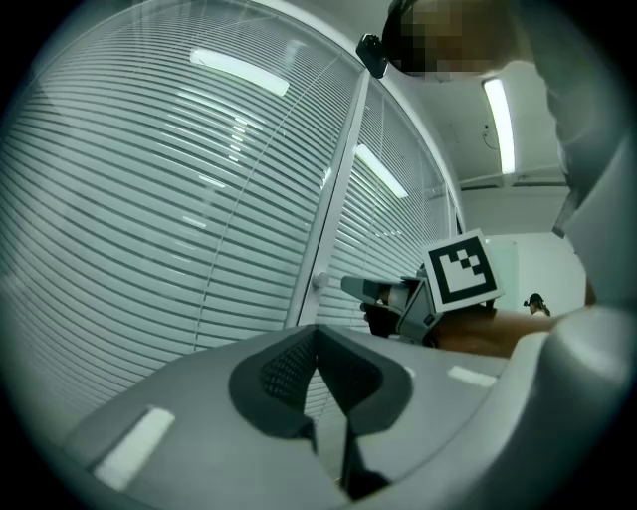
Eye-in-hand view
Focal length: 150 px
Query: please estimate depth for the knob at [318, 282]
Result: The camera is 26.6cm from the knob at [318, 282].
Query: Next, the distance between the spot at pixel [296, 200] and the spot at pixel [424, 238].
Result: approx 70.2cm
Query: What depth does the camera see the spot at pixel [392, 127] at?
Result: The spot at pixel [392, 127] sits about 58.3cm away.
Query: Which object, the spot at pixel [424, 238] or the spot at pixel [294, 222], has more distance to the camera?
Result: The spot at pixel [424, 238] is further.
